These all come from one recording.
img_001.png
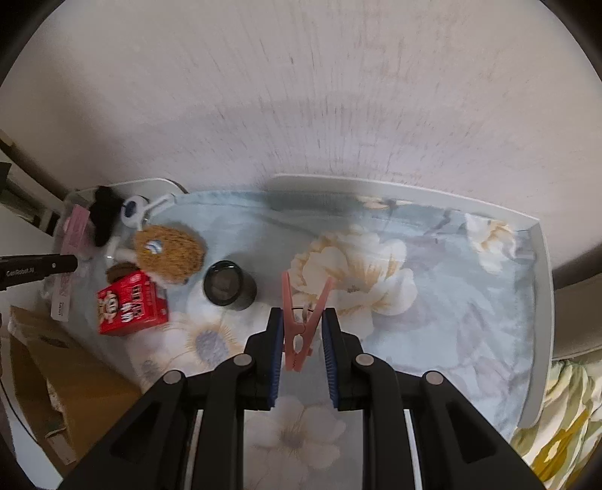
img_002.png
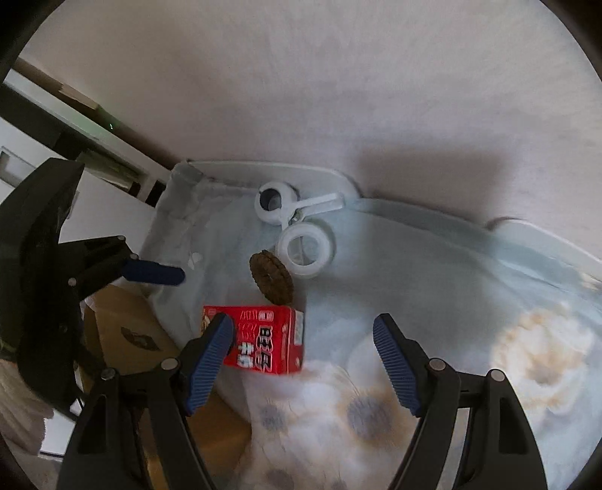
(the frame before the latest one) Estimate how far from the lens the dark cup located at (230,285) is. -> 7.4 inches.
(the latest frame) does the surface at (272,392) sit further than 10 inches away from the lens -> No.
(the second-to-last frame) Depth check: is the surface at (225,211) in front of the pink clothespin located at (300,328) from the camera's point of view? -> No.
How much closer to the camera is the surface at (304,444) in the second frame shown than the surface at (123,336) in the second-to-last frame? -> 2.0 inches.
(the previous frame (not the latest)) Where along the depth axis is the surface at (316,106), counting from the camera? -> 5.4 inches.
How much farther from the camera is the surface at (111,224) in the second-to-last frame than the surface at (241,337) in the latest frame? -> 3.2 inches.
